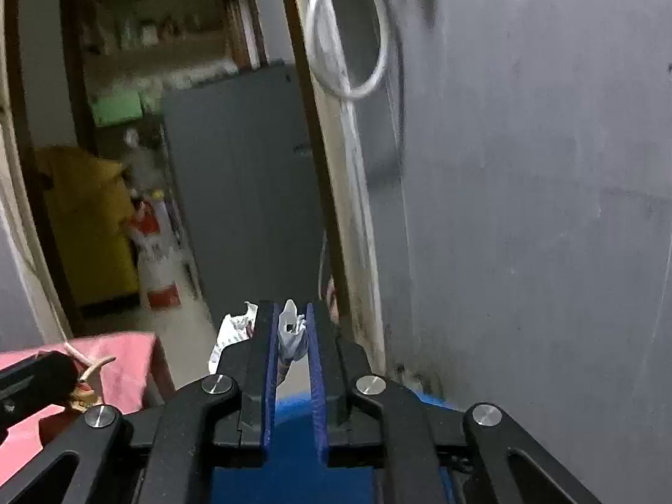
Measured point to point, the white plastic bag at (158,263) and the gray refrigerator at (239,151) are 30.0 inches apart.
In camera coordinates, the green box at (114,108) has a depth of 65.0 inches.
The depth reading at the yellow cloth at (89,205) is 58.8 inches.
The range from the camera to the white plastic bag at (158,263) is 62.5 inches.
